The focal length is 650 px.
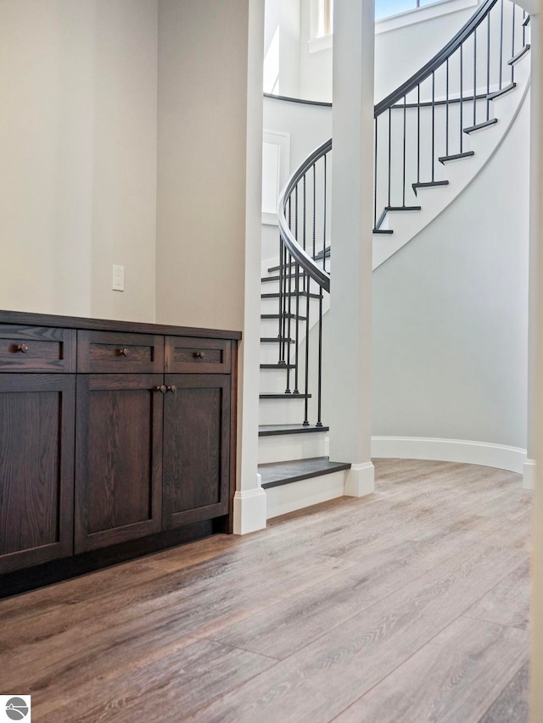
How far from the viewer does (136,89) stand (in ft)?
9.63

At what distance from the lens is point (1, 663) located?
1503mm

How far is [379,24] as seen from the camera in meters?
6.45

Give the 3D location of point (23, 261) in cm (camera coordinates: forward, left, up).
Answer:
(243, 93, 38)

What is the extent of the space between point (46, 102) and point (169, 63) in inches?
28.6

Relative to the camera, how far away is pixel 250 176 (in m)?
2.77

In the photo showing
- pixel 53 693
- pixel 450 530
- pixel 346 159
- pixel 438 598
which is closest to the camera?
pixel 53 693

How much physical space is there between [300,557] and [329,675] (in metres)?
0.93

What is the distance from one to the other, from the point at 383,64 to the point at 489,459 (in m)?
4.09

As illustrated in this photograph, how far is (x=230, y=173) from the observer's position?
2.80 m

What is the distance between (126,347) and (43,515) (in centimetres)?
63

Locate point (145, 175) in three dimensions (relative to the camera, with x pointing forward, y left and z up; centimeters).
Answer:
(299, 58, 86)

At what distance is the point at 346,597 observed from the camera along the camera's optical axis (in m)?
1.99

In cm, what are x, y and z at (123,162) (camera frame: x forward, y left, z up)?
(288, 66, 89)

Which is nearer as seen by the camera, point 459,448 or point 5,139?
point 5,139

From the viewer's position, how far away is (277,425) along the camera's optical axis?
391 centimetres

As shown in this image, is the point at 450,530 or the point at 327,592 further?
the point at 450,530

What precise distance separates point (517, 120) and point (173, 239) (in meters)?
2.84

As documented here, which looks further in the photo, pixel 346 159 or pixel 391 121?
pixel 391 121

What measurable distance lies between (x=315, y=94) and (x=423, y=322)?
309 centimetres

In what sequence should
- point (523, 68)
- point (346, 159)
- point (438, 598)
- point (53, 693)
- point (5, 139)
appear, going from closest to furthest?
1. point (53, 693)
2. point (438, 598)
3. point (5, 139)
4. point (346, 159)
5. point (523, 68)

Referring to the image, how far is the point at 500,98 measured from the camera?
15.5 ft

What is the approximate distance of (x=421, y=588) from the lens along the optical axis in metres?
2.09
